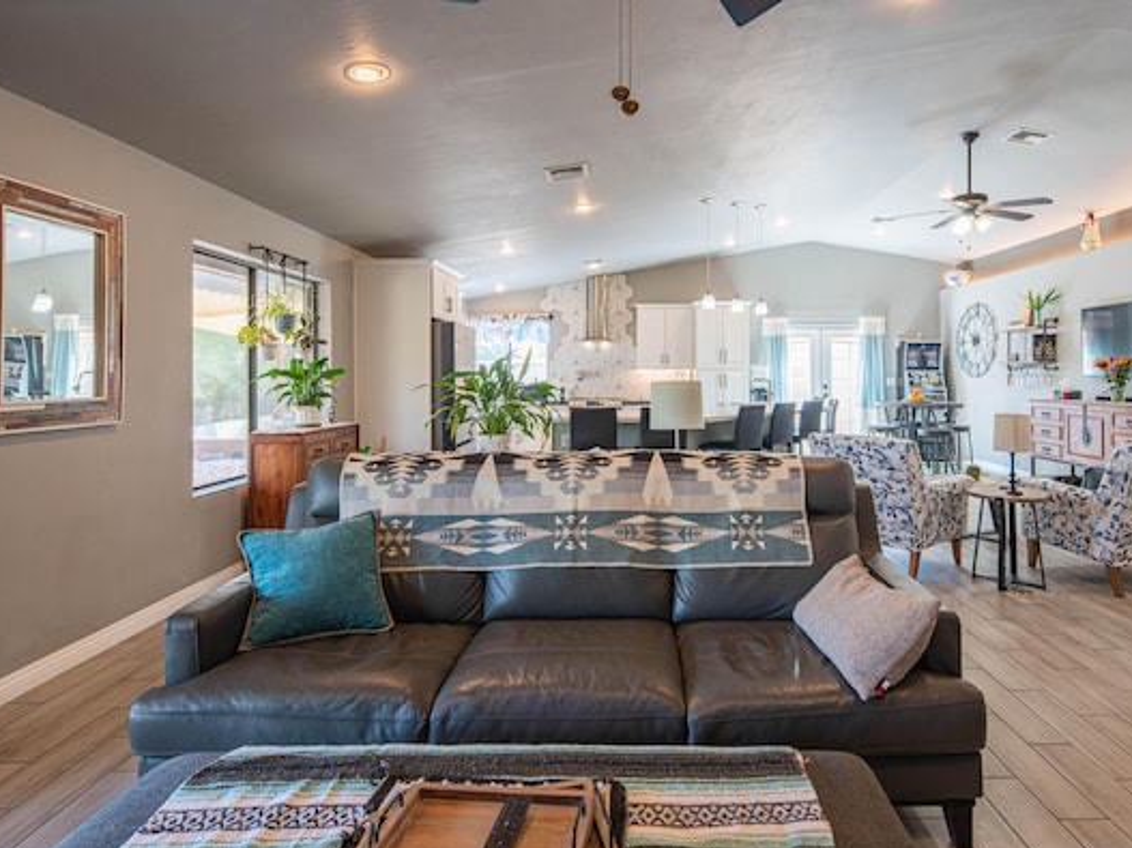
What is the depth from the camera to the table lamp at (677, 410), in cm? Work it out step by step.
Edge pixels: (677, 379), (677, 450)
Actual size across the view ≈ 36.4 cm
Apparent size = 450 − 379 = 71 px
Focal length ≈ 760 px
Distance = focal length × actual size / apparent size = 760 × 36.4 / 71 = 389.6 cm
